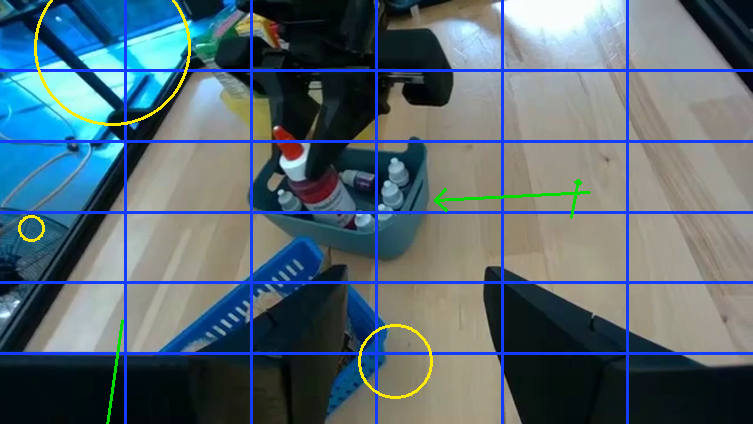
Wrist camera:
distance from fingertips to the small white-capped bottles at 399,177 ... 9.1 inches
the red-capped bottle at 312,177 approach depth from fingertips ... 6.6 inches
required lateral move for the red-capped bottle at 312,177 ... left
